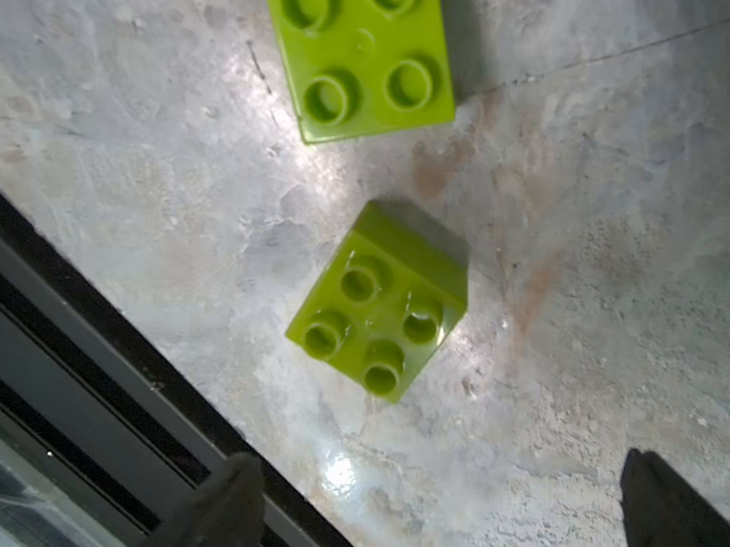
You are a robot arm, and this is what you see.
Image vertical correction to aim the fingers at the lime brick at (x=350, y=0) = up
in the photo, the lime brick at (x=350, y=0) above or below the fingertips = above
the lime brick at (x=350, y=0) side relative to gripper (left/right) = left
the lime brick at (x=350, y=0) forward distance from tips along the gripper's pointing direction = 31 mm
